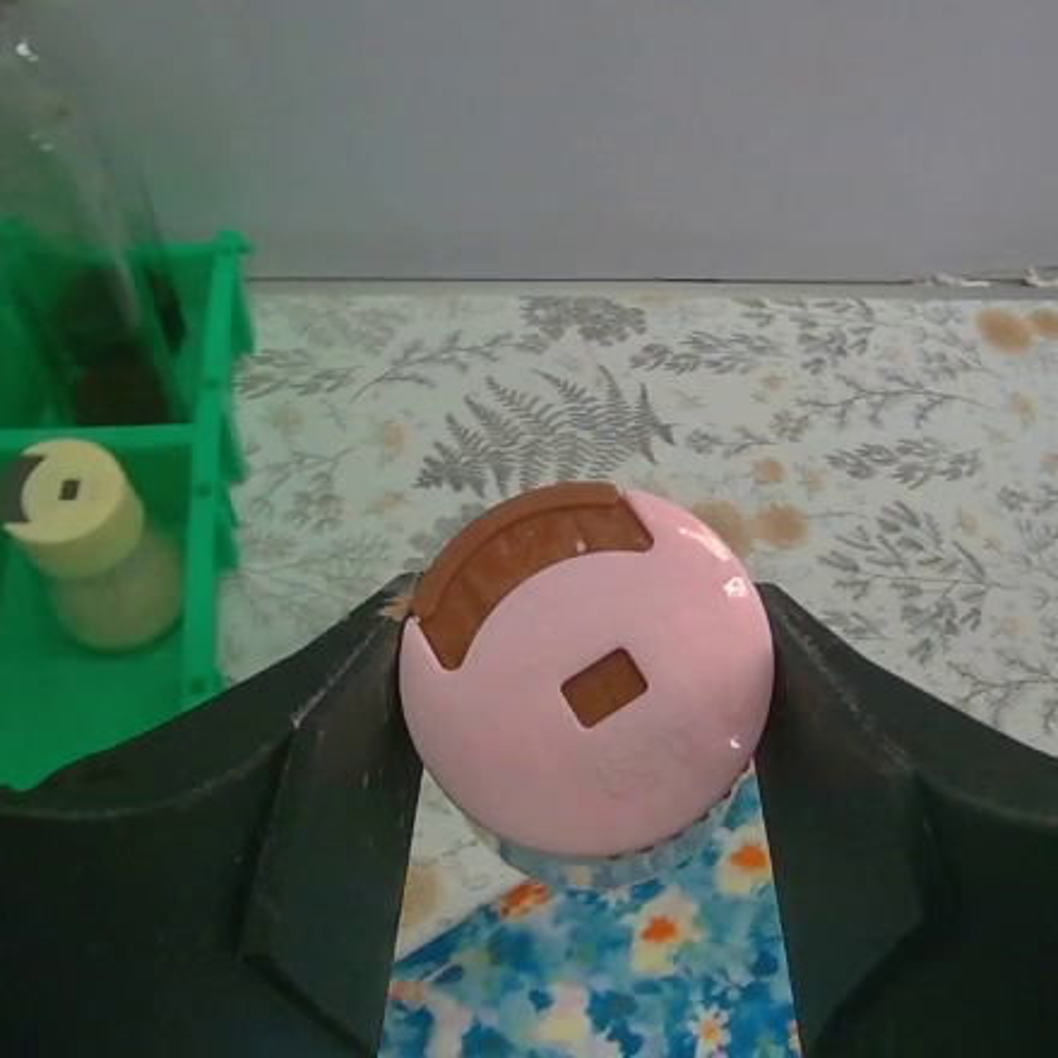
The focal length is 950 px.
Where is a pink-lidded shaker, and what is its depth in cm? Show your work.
Pixel: (592, 710)
Opposite edges: (462, 534), (719, 817)
Size in the image = √((719 − 462)² + (817 − 534)²) = 382 px
Actual size ≈ 4.9 cm
Distance = focal length × actual size / size in the image = 950 × 4.9 / 382 = 12.2 cm
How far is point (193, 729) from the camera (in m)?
0.09
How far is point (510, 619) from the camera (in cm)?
12.0
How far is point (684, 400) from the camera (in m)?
0.59
